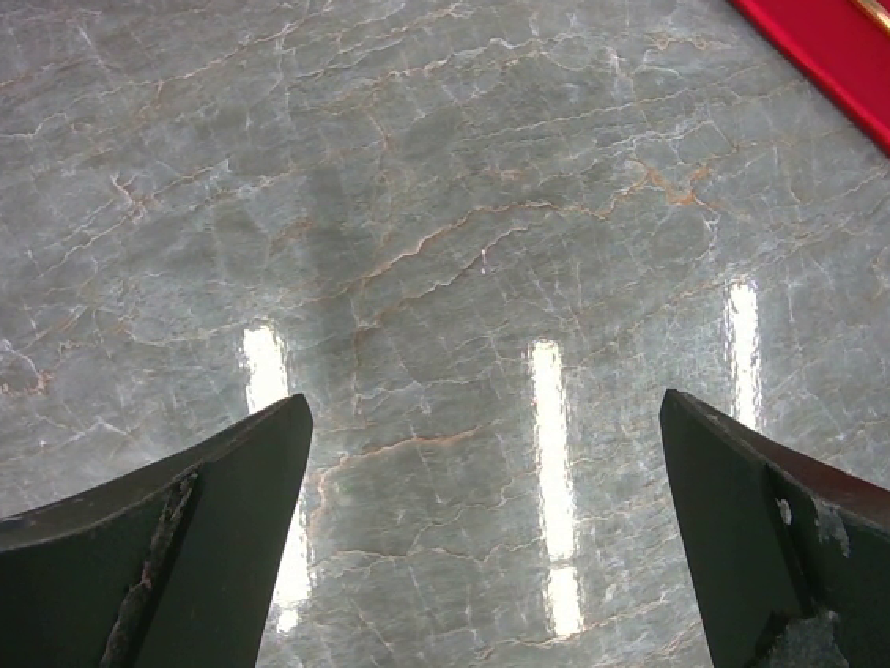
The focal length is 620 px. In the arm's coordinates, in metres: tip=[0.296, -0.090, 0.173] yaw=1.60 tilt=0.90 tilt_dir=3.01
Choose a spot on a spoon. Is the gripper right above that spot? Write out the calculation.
Spoon: at (882, 14)
Going straight down, the gripper lands at: (423, 372)
Gap right in the image ≈ 0.263 m
Gap up in the image ≈ 0.200 m
Image right, in the arm's axes = (cos(yaw), sin(yaw)) = (cos(1.60), sin(1.60)) = (-0.029, 1.000)
Image up, in the arm's axes = (-sin(yaw), cos(yaw)) = (-1.000, -0.029)
Move = gap right · image right + gap up · image up = 0.263 · (-0.029, 1.000) + 0.200 · (-1.000, -0.029) = (-0.208, 0.257) m
New position = tip + move = (0.296, -0.090) + (-0.208, 0.257) = (0.088, 0.167) m
Distance to move = √((-0.208)² + 0.257²) = 0.331 m
Lined up (within 0.02 m)? 0.331 ≥ 0.02, so no
